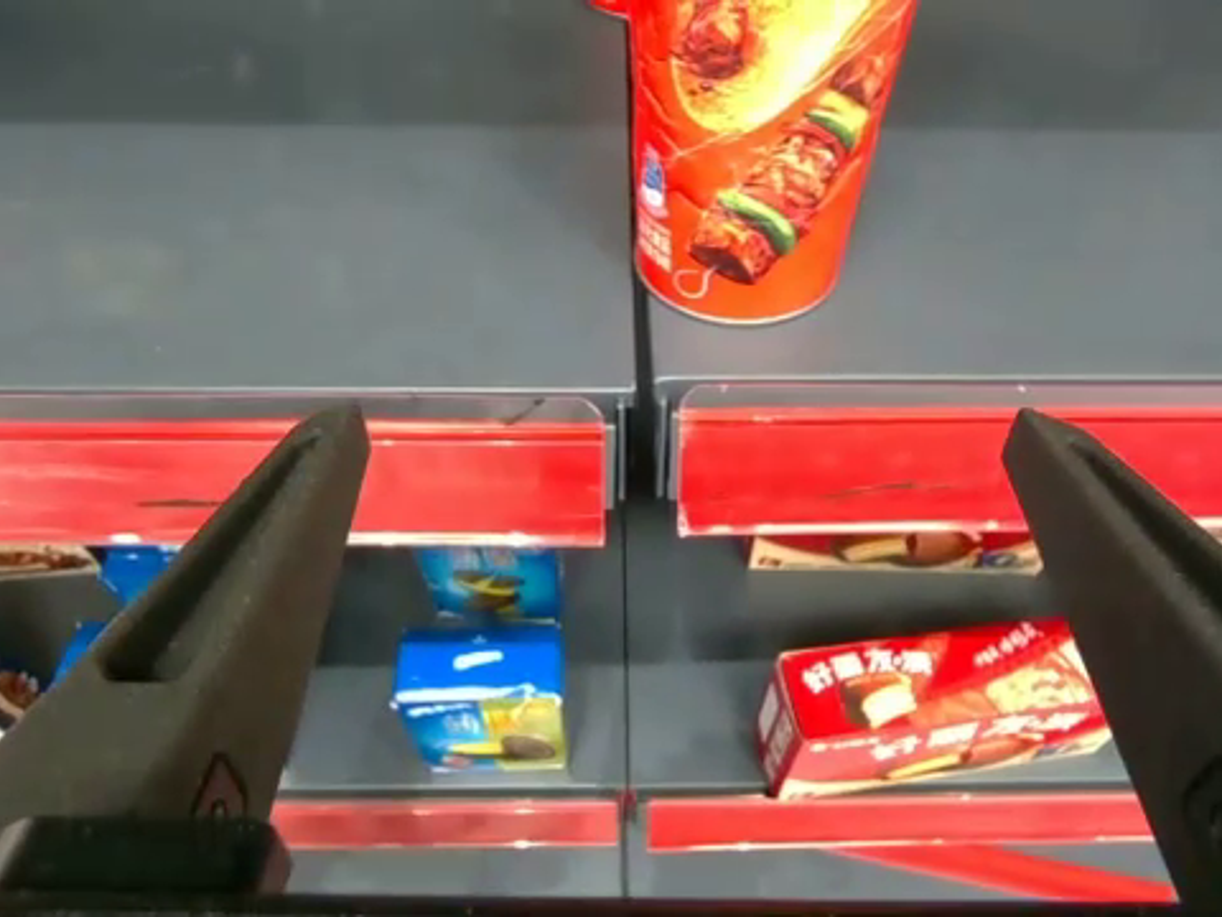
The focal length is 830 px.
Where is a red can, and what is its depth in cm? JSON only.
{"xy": [765, 75], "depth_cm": 20.7}
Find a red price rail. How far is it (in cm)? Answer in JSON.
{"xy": [95, 469], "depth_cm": 24.9}
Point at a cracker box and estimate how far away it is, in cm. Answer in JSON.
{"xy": [887, 711], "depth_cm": 50.5}
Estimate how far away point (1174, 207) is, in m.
0.304
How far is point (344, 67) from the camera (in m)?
0.350
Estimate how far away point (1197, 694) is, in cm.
8.0
